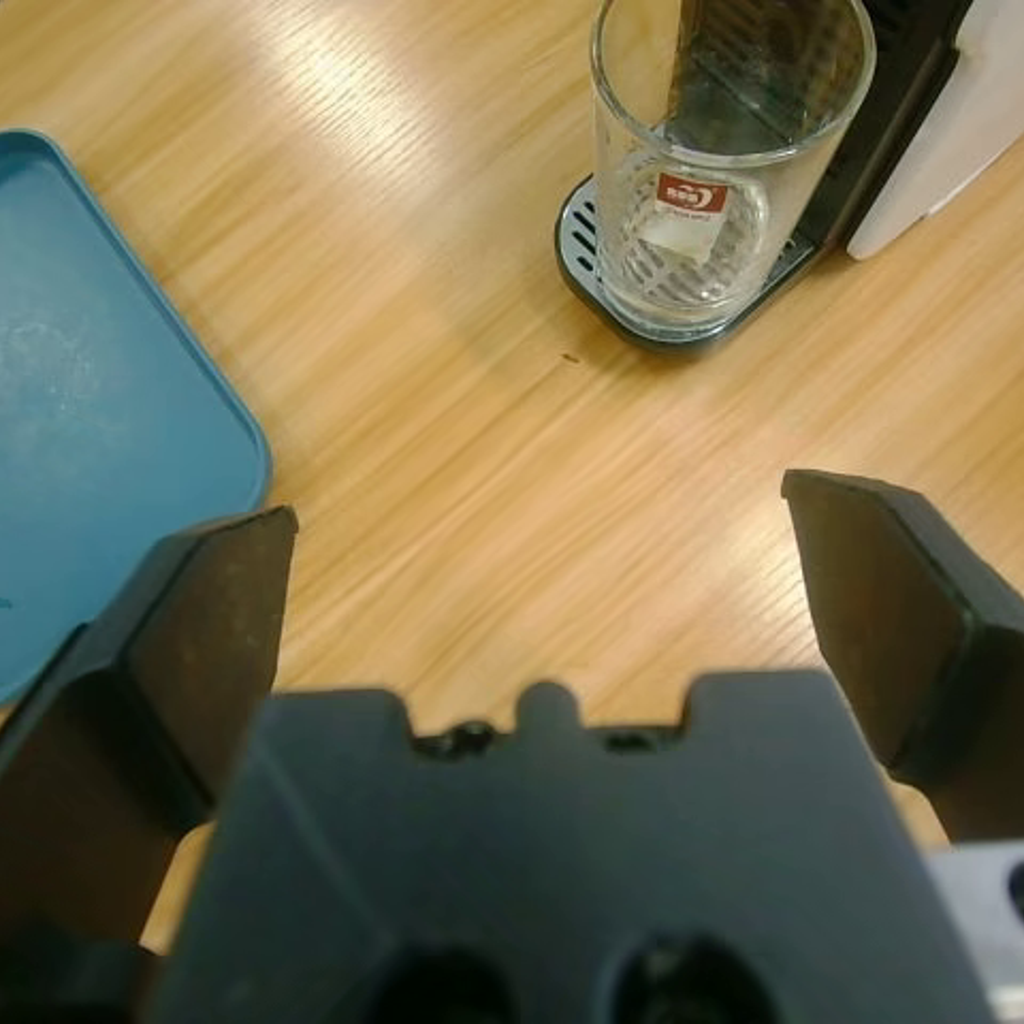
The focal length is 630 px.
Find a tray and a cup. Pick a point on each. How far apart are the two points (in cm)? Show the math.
Tray: at (39, 421), depth ≈ 27.0 cm
Cup: at (726, 97), depth ≈ 22.1 cm
Difference across the image ≈ 29.8 cm
Depth difference = 27.0 - 22.1 = 4.9 cm
Total distance = √(difference across the image² + depth difference²) = √(29.8² + 4.9²) = 30.2 cm
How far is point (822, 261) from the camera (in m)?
0.266
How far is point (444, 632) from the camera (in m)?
0.247
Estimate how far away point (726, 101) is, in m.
0.222
